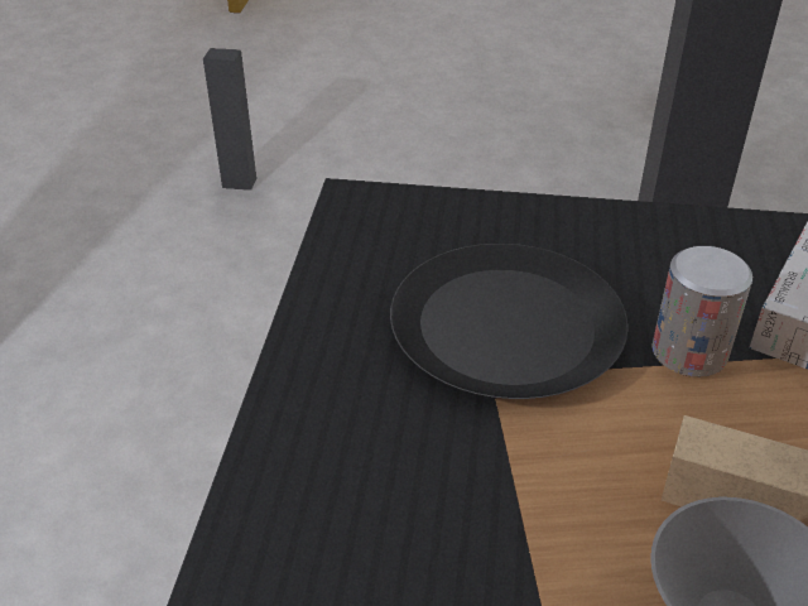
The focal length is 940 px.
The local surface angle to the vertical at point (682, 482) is 0 degrees.
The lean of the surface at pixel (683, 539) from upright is 34 degrees.
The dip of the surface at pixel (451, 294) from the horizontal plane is 0 degrees.
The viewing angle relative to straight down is 50 degrees.
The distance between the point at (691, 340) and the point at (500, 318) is 7.6in.
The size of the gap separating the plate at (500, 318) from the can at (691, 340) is 1.0in.
